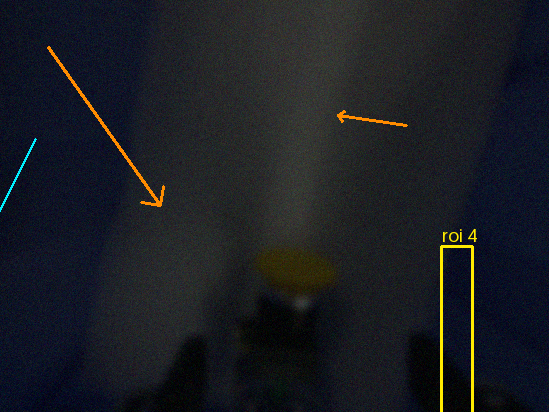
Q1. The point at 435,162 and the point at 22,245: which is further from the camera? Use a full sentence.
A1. Comparing the point at 22,245 and the point at 435,162, the more distant object is the point at 435,162.

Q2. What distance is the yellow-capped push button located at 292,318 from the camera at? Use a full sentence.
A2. The z-distance from the camera to the yellow-capped push button located at 292,318 is 17.8 cm.

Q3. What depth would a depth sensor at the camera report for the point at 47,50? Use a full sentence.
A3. Measured from the camera, the point at 47,50 is 11.0 cm away.

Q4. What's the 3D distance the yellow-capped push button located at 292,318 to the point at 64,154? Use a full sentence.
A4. The straight-line distance between the yellow-capped push button located at 292,318 and the point at 64,154 is 11.2 cm.

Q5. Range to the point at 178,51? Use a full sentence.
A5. The image puts the point at 178,51 at a depth of 18.7 cm.

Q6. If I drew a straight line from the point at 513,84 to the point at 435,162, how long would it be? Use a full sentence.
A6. The segment joining the point at 513,84 and the point at 435,162 has a length of 5.2 cm.

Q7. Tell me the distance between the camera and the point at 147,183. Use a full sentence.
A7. The depth of the point at 147,183 is 19.5 cm.

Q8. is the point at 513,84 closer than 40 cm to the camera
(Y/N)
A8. Y

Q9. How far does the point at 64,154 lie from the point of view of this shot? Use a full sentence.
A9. The camera's distance to the point at 64,154 comes out to 13.1 cm.

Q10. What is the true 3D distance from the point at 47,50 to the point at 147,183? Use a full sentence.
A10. In the real scene, the point at 47,50 and the point at 147,183 are separated by 9.1 cm, point to point.

